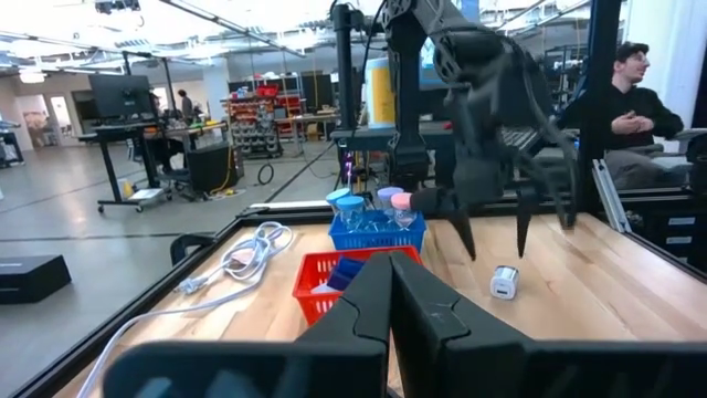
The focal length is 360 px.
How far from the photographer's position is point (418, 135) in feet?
2.267

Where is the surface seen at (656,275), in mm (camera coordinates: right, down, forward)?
(394, 96, 465)

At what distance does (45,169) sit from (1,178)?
0.570m

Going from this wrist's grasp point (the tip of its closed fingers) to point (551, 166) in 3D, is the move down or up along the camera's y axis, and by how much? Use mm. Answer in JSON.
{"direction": "up", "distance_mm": 57}

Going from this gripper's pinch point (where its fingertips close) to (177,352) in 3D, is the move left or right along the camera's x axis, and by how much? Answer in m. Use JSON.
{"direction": "left", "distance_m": 0.027}

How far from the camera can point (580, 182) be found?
69.1 cm

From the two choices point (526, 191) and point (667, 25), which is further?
point (667, 25)

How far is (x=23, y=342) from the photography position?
1809 mm

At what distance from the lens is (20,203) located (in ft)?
13.841

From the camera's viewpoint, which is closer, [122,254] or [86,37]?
[122,254]

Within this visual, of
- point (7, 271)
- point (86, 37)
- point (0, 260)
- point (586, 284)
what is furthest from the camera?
point (86, 37)

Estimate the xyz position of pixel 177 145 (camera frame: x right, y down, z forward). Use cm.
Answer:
(-217.1, -68.9, 430.9)

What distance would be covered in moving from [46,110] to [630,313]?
6653mm

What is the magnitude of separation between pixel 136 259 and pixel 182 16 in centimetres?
352.9

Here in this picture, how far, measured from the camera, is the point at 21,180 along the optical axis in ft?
15.941

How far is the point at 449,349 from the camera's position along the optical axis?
57 mm

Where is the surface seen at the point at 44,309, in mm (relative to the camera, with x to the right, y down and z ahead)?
(-1855, 634, 2105)

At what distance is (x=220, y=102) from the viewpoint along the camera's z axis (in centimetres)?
499.8

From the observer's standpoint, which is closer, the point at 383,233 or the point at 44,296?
the point at 383,233

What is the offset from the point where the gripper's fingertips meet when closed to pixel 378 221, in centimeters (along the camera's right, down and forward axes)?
(2.5, 1.2, 47.1)

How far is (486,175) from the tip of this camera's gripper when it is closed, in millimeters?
302

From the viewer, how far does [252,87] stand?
4990mm

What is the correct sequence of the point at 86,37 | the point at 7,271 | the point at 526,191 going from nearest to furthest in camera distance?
1. the point at 526,191
2. the point at 7,271
3. the point at 86,37

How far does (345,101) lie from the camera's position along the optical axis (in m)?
1.166

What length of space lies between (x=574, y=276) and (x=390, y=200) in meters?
0.273

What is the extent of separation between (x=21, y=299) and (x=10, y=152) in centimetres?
424.7

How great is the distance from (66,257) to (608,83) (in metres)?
3.567
